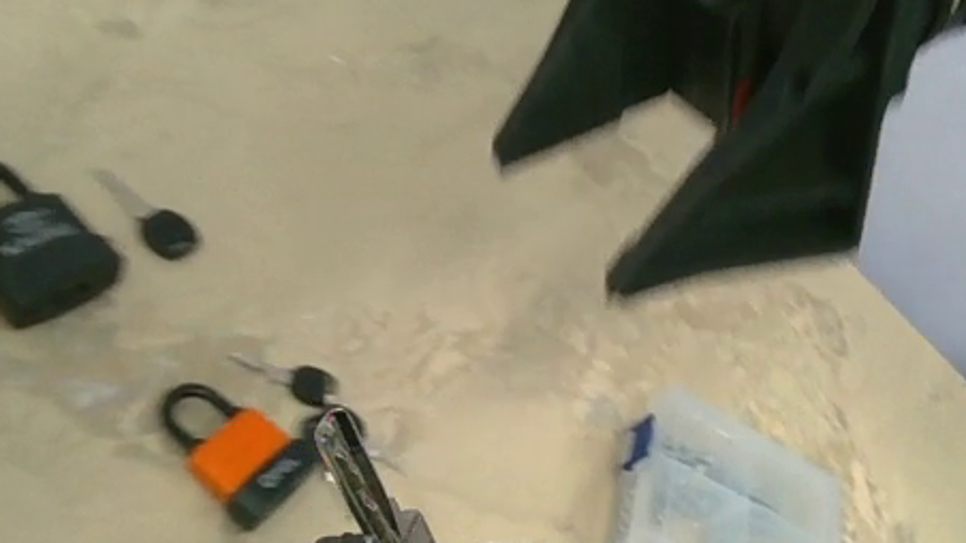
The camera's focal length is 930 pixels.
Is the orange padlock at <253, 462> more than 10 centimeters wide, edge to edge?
no
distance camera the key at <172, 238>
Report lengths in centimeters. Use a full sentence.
In camera coordinates, the key at <172, 238> has a depth of 46.3 centimeters.
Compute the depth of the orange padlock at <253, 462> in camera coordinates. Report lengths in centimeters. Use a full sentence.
Looking through the camera, the orange padlock at <253, 462> is about 40.8 centimeters away.
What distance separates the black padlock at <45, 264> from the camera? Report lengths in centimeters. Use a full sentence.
The z-distance from the camera to the black padlock at <45, 264> is 40.0 centimeters.
